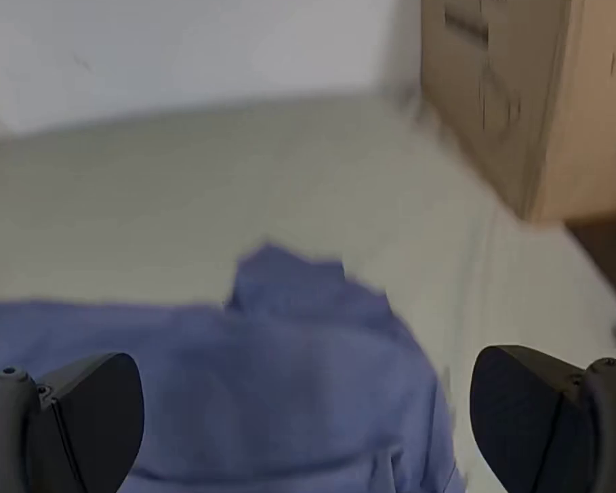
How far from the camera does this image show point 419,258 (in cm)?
46.8

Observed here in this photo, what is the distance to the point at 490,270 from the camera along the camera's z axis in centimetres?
43.7

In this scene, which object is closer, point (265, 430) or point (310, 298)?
point (265, 430)

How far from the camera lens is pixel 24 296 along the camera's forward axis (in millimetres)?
448

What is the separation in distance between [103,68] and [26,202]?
0.471m

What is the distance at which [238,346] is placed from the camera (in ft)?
1.223

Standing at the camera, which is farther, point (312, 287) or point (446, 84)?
point (446, 84)

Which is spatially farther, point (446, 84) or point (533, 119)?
point (446, 84)

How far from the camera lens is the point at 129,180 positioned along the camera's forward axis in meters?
0.671

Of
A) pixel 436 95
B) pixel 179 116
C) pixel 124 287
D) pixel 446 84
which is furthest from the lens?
pixel 179 116

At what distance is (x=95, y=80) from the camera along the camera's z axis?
90.4 centimetres

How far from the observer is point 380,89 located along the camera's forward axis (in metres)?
0.942

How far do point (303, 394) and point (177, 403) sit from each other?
0.118 metres

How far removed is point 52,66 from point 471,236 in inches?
44.98

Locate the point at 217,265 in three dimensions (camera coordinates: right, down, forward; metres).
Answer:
(-0.115, 0.026, 0.485)

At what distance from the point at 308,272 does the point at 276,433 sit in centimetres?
18.3

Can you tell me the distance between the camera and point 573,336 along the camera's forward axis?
1.144 ft

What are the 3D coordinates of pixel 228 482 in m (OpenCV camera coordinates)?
(-0.066, 0.200, 0.285)

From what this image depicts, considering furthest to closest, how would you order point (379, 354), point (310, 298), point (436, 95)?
1. point (436, 95)
2. point (310, 298)
3. point (379, 354)

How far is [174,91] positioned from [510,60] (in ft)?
2.733

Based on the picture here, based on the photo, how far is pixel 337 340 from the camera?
0.364m

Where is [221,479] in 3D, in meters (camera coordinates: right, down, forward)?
(-0.071, 0.198, 0.287)

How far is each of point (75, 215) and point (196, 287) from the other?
1.024ft
